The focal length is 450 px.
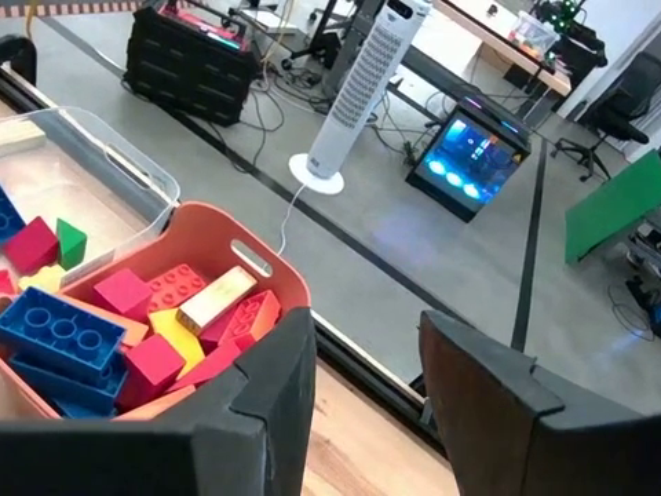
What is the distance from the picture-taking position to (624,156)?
5525mm

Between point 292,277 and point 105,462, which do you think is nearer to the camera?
point 105,462

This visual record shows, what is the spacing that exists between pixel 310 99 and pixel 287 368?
3.21m

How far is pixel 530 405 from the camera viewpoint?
6.1cm

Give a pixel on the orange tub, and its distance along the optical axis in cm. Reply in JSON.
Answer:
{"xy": [201, 237], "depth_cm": 40.8}

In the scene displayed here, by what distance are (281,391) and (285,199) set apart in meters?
2.16

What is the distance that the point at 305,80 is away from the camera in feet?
10.77

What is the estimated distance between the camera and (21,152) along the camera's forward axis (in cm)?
44.4

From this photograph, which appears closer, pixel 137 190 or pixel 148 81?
pixel 137 190

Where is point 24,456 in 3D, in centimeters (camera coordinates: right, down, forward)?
(-2.5, 1.7, 3.6)

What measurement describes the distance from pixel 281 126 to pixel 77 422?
107.88 inches

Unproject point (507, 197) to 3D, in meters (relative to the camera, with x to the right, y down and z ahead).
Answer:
(1.405, -0.399, 3.562)

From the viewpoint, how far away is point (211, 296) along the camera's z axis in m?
0.37

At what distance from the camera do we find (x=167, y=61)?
2.09 meters

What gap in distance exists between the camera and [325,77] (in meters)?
3.48

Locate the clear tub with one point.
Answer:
(102, 145)

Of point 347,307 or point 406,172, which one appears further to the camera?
point 406,172

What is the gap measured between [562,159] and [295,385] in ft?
19.11

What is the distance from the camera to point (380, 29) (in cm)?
185.7
